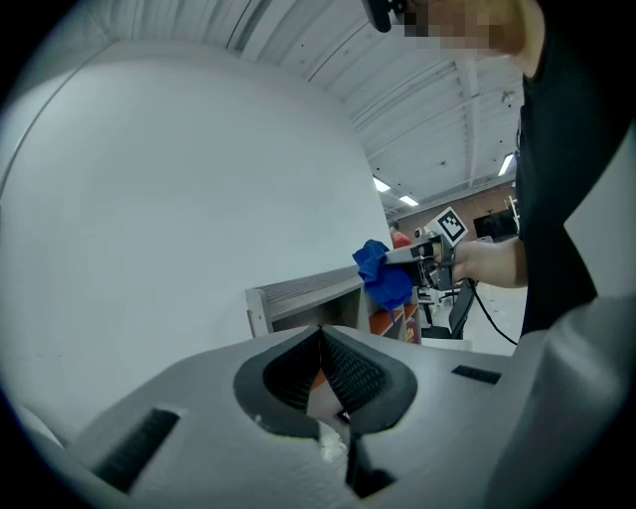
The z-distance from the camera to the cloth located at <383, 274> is 0.29 meters.
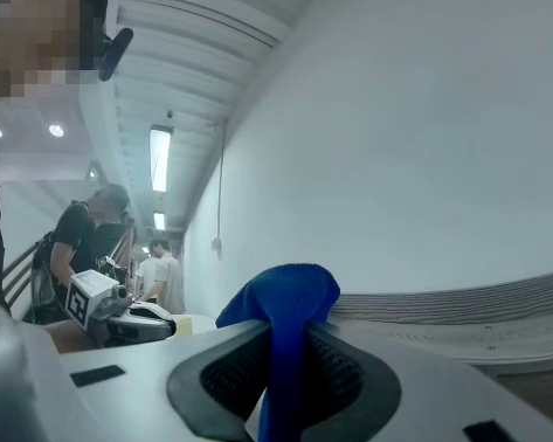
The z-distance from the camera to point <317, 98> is 0.53 meters.
